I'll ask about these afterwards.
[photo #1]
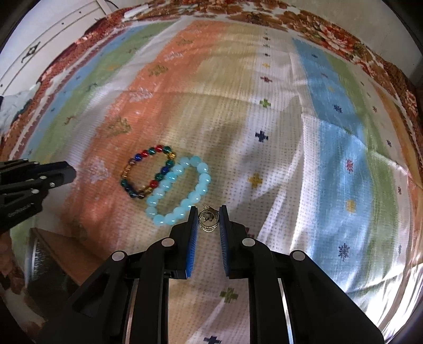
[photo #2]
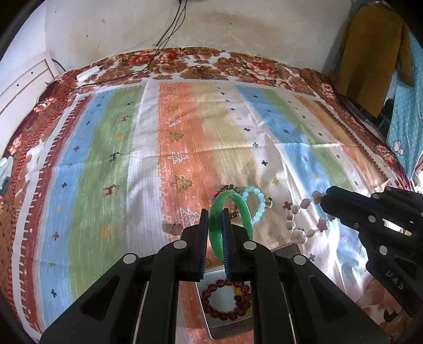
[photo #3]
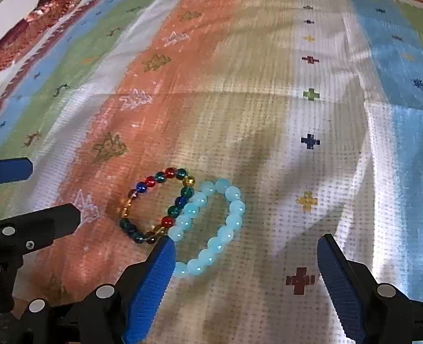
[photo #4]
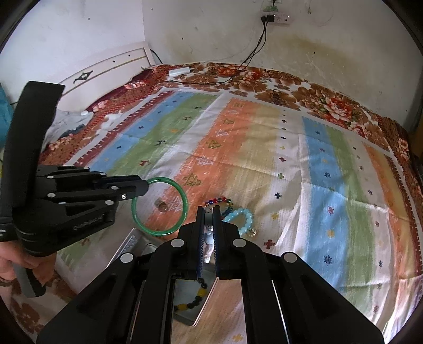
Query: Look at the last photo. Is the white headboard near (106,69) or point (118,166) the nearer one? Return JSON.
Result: {"result": "point (118,166)"}
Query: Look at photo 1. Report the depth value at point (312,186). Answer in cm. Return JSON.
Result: {"result_cm": 15.8}
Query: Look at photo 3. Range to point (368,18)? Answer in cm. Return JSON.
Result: {"result_cm": 30.9}
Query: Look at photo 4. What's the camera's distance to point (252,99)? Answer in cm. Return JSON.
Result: {"result_cm": 65.7}
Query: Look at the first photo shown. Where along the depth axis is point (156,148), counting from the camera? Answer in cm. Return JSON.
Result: {"result_cm": 17.9}
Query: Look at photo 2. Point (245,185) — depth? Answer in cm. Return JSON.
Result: {"result_cm": 31.9}
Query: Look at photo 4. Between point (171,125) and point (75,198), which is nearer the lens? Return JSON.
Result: {"result": "point (75,198)"}
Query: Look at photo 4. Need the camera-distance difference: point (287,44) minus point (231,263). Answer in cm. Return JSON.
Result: {"result_cm": 56.4}
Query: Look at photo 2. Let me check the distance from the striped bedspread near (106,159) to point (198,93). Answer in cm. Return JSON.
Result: {"result_cm": 38.6}
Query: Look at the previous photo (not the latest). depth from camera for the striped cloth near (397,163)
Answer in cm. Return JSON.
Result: {"result_cm": 17.6}
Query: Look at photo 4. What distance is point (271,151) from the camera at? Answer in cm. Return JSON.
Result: {"result_cm": 42.1}
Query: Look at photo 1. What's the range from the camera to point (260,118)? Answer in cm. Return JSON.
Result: {"result_cm": 19.1}
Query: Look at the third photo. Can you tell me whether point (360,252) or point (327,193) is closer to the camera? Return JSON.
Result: {"result": "point (360,252)"}
